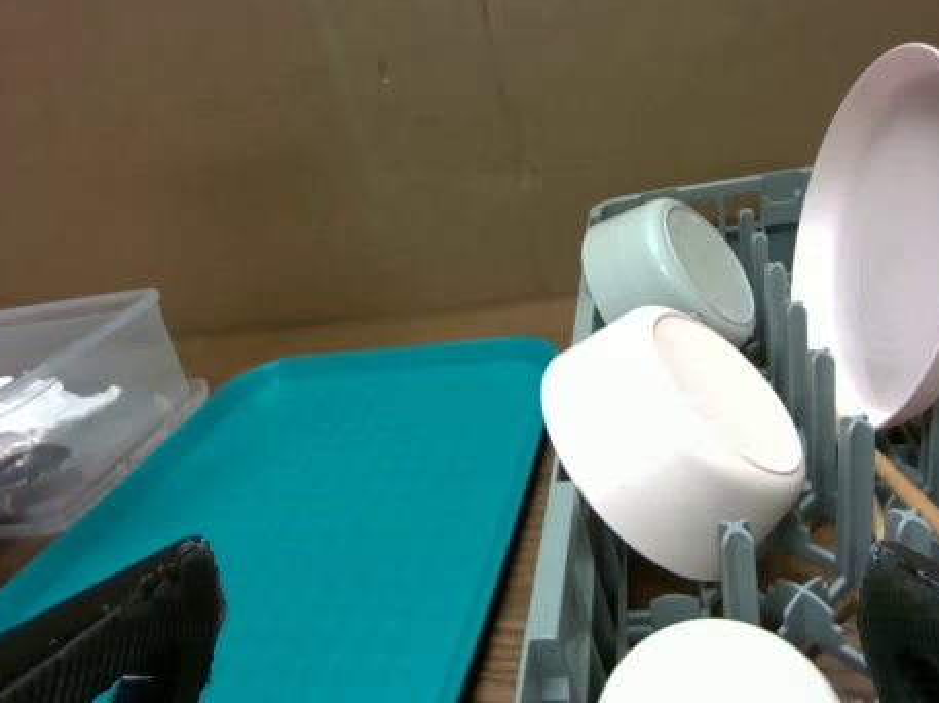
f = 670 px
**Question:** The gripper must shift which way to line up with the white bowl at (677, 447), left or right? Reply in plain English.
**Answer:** That's right.

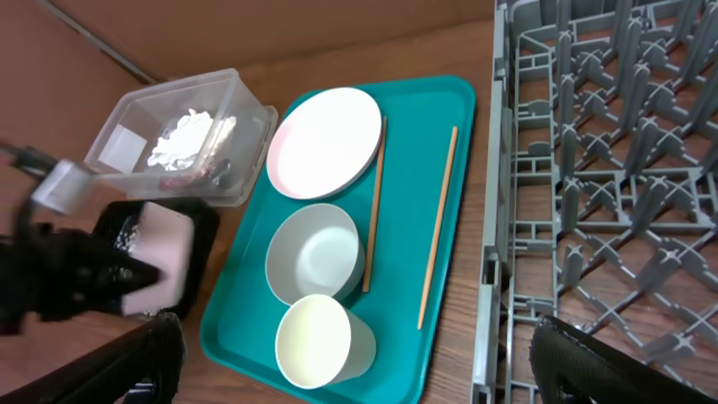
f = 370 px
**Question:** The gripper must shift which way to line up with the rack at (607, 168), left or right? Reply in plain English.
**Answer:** That's right.

